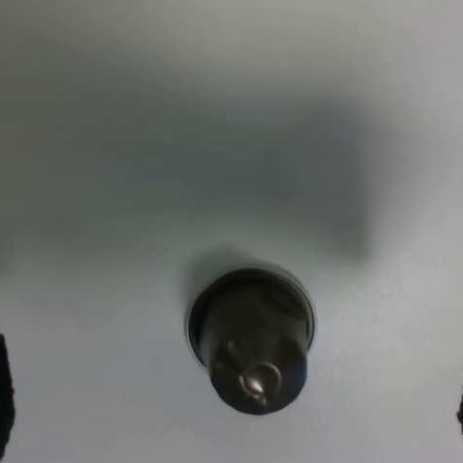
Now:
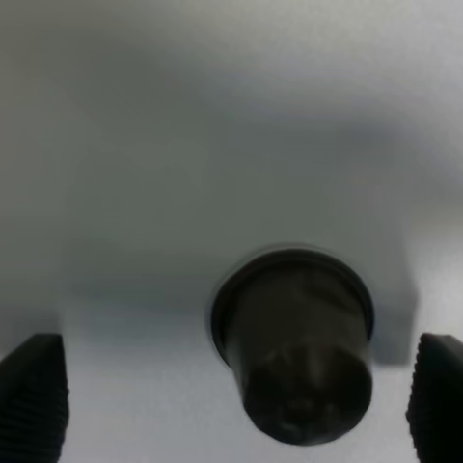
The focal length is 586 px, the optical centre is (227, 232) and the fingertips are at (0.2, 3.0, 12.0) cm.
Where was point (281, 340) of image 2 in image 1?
[240, 330]
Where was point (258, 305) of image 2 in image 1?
[223, 309]
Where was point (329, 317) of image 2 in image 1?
[277, 318]
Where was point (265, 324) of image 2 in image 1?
[229, 322]
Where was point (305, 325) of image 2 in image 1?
[259, 322]
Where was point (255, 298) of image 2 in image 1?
[221, 305]
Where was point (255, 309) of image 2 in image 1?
[221, 312]
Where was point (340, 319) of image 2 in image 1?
[286, 319]
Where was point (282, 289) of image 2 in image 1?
[242, 297]
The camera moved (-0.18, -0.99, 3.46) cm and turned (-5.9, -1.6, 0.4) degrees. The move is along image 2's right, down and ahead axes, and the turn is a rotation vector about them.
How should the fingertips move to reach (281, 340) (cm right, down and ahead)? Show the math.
Match in image 1: (240, 330)
Lens distortion: small
Without the rotation = (240, 330) rotated by (5.9, 1.6, -0.4) degrees = (257, 269)
Disparity in y = 269 - 340 = -71 px
Pixels from centre = 269 - 232 = 37 px
Depth = (focal length · move down - pixels from centre · move ahead) / disparity = (586 · (-0.99) - 37 · 3.46) / (-71) = (-580.14 - 128.02) / (-71) = -708.16 / (-71) = 10.0 cm
Right of the camera = (x - centre x) · depth / focal length = (281 - 227) · 10.0 / 586 = 0.9 cm
Down from the camera = (y - centre y) · depth / focal length = (340 - 232) · 10.0 / 586 = 1.8 cm
Offset = (right, down, depth) - fingertips = (0.9, 1.8, 10.0) - (0.2, 3.0, 12.0) = (0.7, -1.2, -2.0) cm
Would the fingertips close on that exact spot? no
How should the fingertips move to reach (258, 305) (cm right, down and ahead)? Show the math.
Match in image 1: (223, 309)
Lens distortion: small
Without the rotation = (223, 309) rotated by (5.9, 1.6, -0.4) degrees = (240, 248)
Disparity in y = 248 - 305 = -57 px
Pixels from centre = 248 - 232 = 16 px
Depth = (focal length · move down - pixels from centre · move ahead) / disparity = (586 · (-0.99) - 16 · 3.46) / (-57) = (-580.14 - 55.36) / (-57) = -635.5 / (-57) = 11.1 cm
Right of the camera = (x - centre x) · depth / focal length = (258 - 227) · 11.1 / 586 = 0.6 cm
Down from the camera = (y - centre y) · depth / focal length = (305 - 232) · 11.1 / 586 = 1.4 cm
Offset = (right, down, depth) - fingertips = (0.6, 1.4, 11.1) - (0.2, 3.0, 12.0) = (0.4, -1.6, -0.9) cm
Would the fingertips close on that exact spot? no
